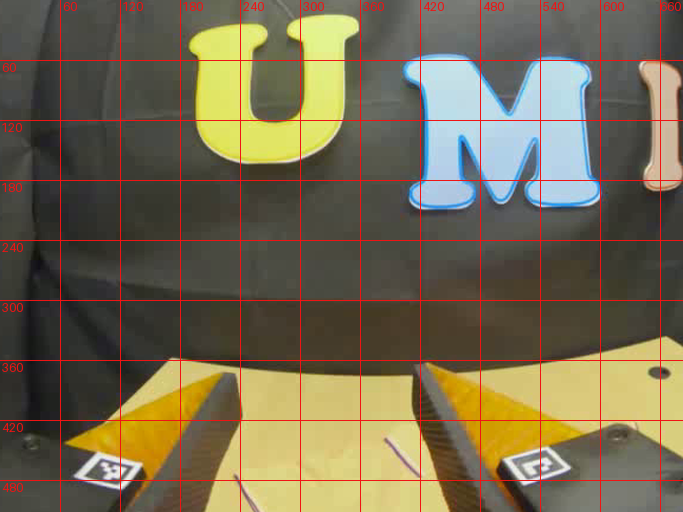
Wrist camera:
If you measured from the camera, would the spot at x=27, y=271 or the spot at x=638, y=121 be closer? The spot at x=638, y=121.
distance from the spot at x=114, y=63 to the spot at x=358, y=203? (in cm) Around 60.8 centimetres.
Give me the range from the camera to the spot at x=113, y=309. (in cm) Around 70.0 centimetres.
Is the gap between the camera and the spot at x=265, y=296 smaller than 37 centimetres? No.
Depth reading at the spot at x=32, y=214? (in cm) Around 67.3 centimetres.
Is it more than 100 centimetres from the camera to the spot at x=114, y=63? No.
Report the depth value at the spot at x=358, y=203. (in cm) Around 61.9 centimetres.
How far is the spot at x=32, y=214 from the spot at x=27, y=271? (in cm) Around 15.5 centimetres.
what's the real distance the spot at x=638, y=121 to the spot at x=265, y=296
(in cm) Around 79.0 centimetres.
